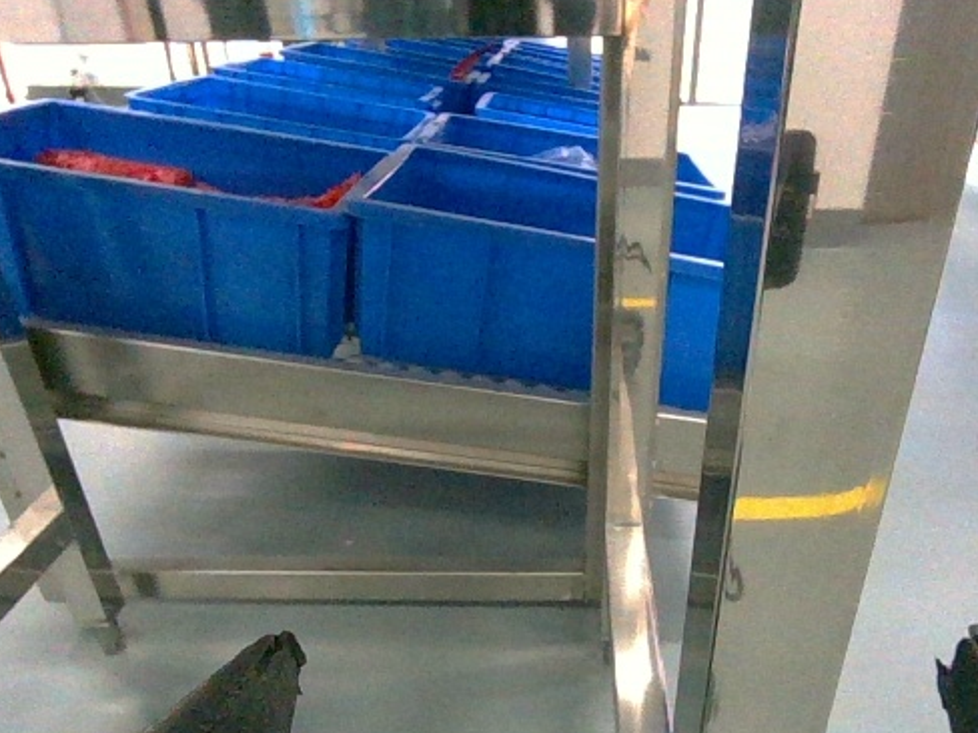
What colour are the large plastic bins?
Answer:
The large plastic bins are blue.
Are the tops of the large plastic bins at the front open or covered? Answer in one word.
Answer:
Open
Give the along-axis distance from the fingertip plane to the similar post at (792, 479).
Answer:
9.8 cm.
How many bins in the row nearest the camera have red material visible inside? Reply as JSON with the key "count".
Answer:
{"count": 1}
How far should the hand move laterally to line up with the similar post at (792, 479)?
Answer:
Right 5.1 cm.
